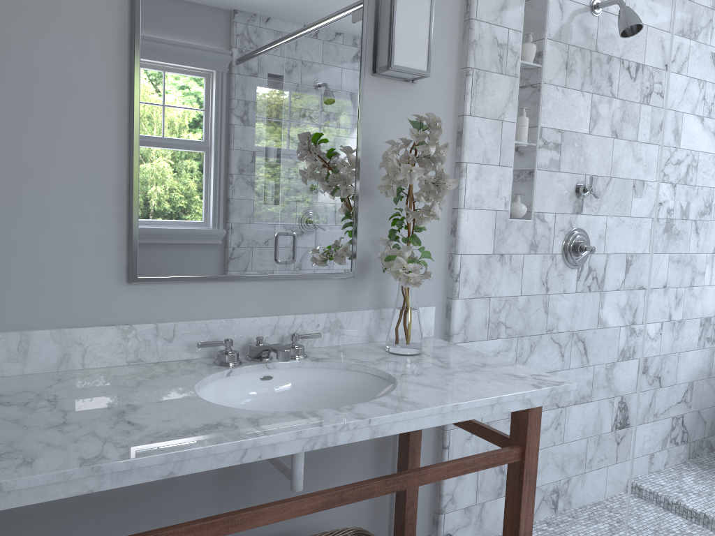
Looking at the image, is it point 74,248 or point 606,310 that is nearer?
point 74,248

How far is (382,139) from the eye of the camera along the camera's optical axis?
203 cm

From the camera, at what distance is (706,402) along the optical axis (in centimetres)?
444

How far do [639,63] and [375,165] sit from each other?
4.11m

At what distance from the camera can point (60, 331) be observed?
156 cm

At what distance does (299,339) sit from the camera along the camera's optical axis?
6.30ft

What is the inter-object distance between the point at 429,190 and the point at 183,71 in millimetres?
745

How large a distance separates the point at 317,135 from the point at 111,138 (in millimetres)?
587

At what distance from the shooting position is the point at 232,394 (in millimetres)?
1666

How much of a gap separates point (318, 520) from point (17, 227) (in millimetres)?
1294

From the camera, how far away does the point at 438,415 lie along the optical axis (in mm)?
1440

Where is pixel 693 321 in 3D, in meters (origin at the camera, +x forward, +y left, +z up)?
(4.54, -2.46, -0.39)

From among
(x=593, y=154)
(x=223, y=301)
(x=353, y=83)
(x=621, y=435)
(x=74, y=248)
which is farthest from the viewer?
(x=593, y=154)

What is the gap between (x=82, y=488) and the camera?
3.40 ft

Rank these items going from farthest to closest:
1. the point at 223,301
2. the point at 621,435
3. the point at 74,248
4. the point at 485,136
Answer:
the point at 485,136 → the point at 621,435 → the point at 223,301 → the point at 74,248

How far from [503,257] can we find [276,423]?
152 inches

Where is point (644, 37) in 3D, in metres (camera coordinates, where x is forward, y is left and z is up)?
(5.20, -2.41, 1.94)

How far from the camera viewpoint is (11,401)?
4.36ft

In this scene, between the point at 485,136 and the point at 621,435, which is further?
the point at 485,136

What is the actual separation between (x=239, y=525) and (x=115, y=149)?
98cm

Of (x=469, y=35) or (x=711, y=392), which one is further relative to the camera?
(x=711, y=392)

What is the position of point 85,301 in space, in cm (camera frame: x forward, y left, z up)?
(160, 70, -9)

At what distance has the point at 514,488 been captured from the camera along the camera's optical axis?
1695 mm
